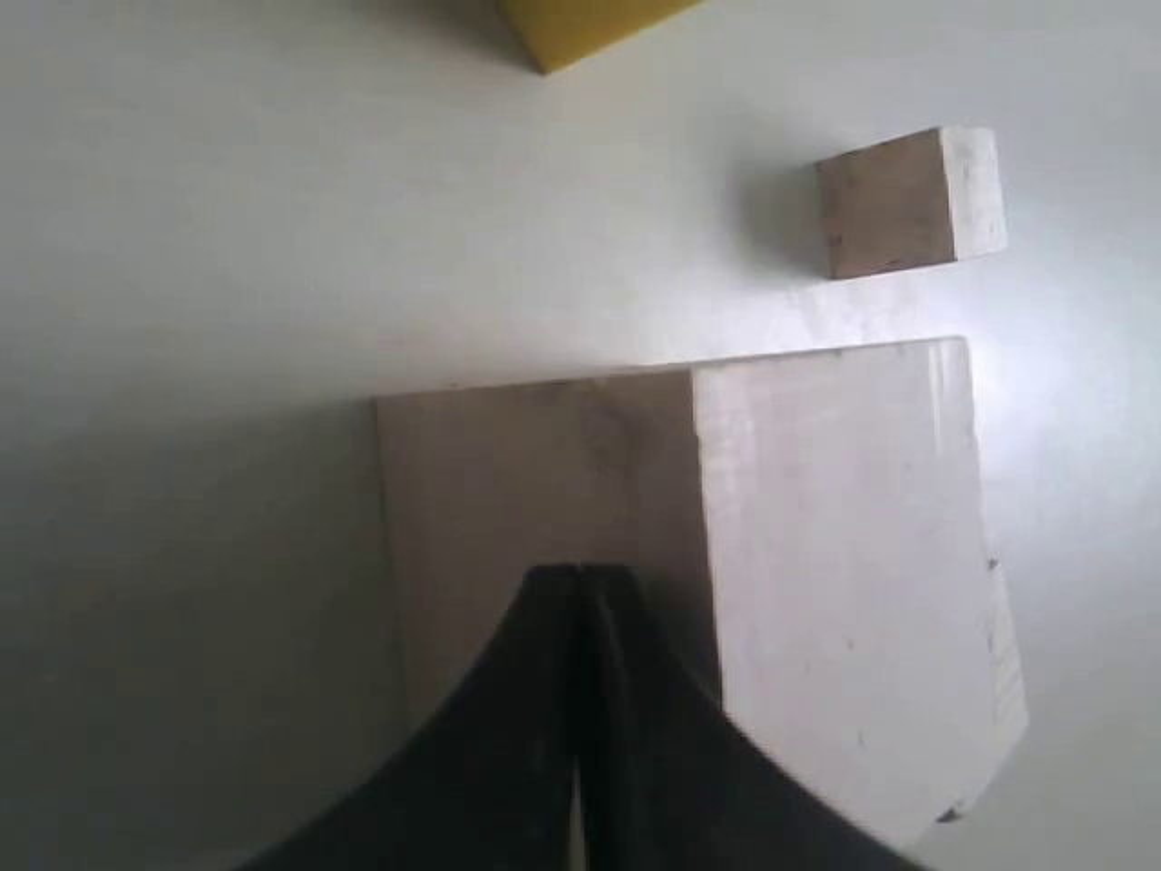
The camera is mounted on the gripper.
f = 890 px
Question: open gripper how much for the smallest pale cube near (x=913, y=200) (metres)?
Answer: Approximately 0.04 m

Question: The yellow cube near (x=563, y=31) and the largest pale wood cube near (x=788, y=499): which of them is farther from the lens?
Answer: The yellow cube

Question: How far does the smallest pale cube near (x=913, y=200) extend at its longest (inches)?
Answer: Approximately 2 in

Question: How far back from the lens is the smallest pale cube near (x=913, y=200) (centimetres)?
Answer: Approximately 26 cm

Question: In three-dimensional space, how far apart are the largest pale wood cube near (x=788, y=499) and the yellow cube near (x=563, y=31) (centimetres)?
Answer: Approximately 12 cm

